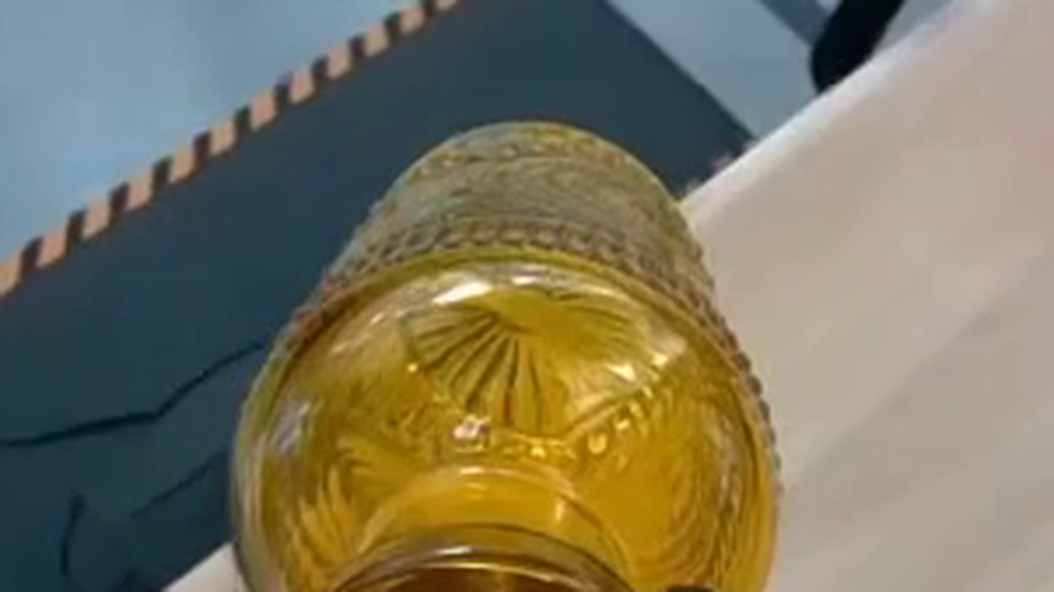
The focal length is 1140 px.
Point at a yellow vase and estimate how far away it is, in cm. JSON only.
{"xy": [505, 453], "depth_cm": 11.7}
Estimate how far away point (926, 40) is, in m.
0.391
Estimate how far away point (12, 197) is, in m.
1.416
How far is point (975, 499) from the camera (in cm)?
32.9
